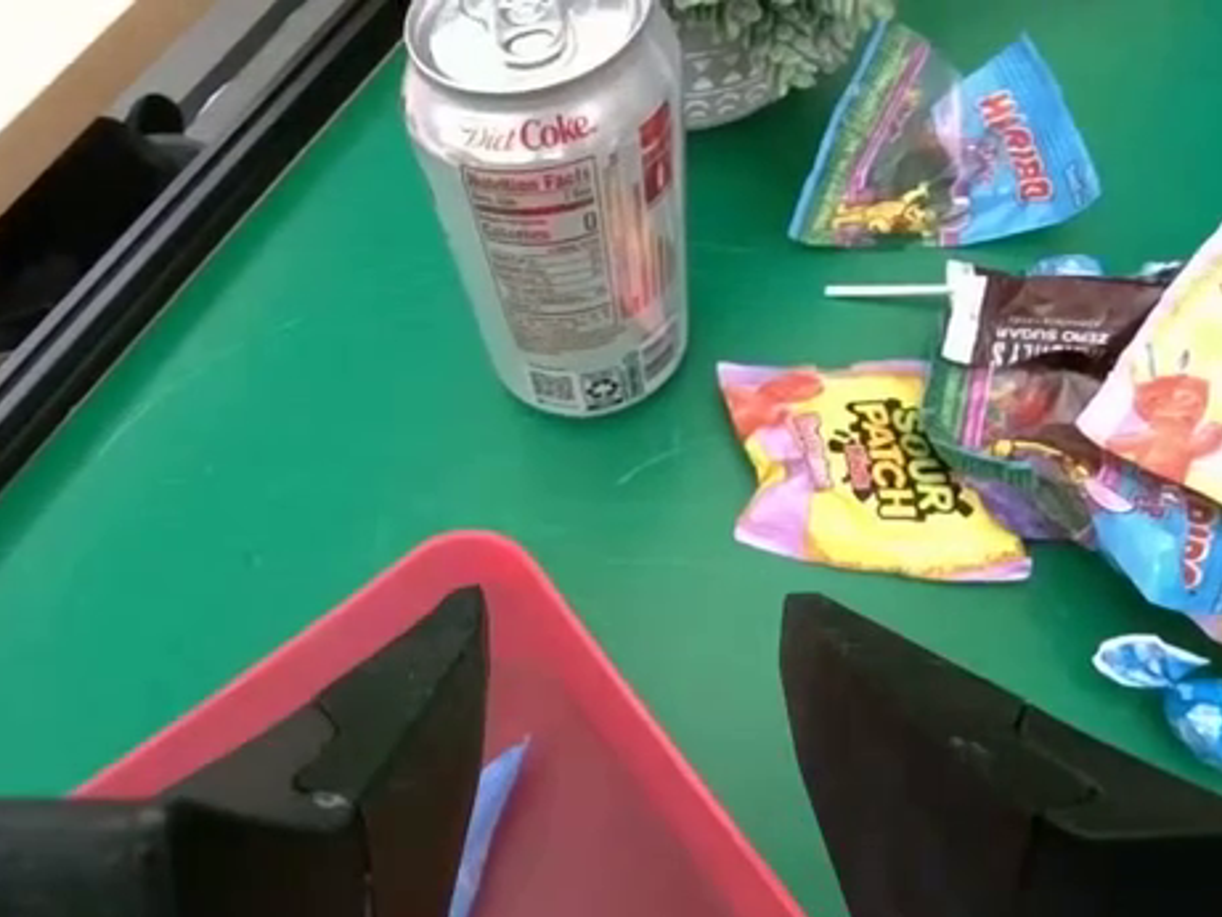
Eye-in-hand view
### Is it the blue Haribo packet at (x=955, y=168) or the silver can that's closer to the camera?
the silver can

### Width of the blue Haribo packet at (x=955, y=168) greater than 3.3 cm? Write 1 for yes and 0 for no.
1

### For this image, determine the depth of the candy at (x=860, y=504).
23.2 cm

